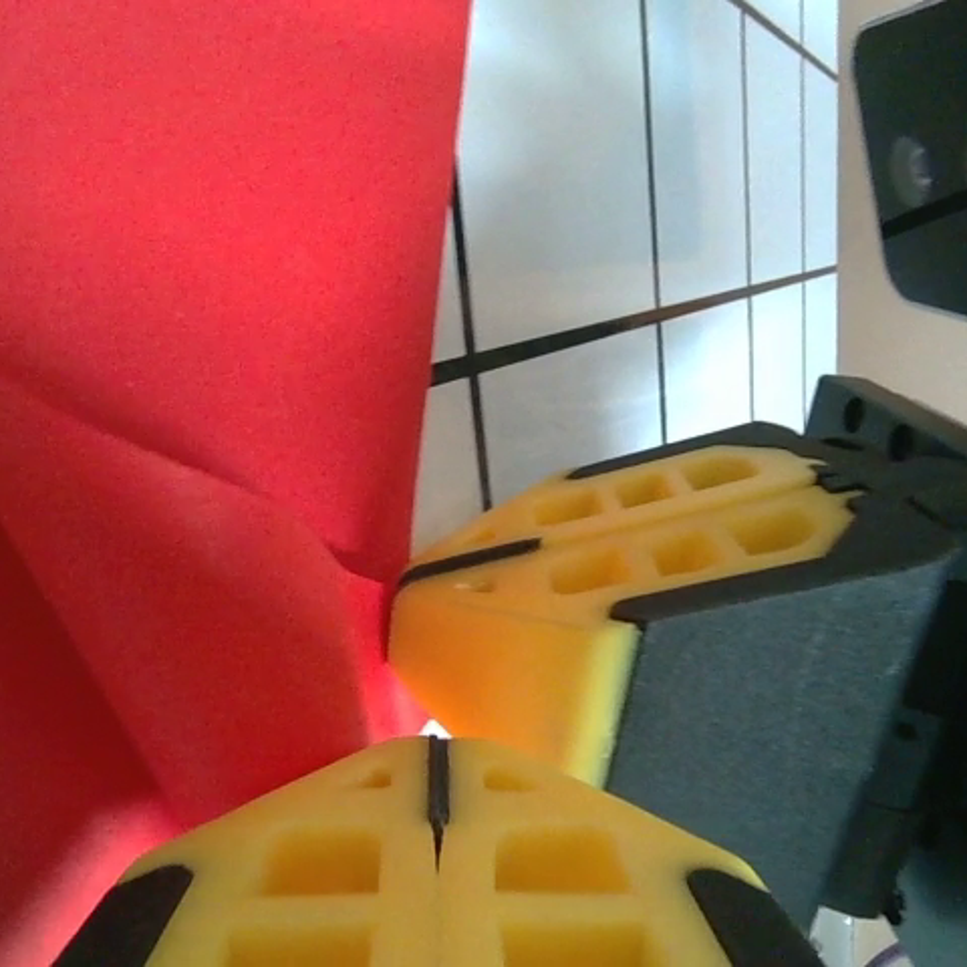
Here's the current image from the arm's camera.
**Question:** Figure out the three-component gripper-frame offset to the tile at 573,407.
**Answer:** Right by 3.2 cm, up by 0.6 cm, forward by 10.7 cm.

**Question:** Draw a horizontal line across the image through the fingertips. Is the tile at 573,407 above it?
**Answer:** Yes.

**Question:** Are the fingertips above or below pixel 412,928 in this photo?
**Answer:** Above.

